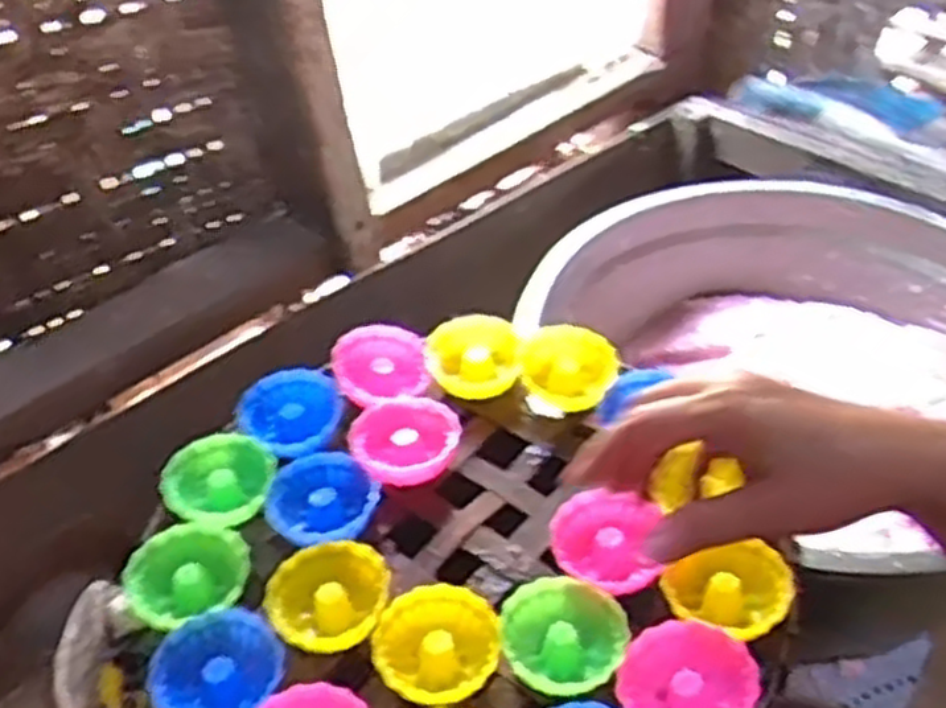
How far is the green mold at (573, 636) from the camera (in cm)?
49.7
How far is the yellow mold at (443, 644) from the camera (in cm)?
50.1
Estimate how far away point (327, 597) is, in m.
0.513
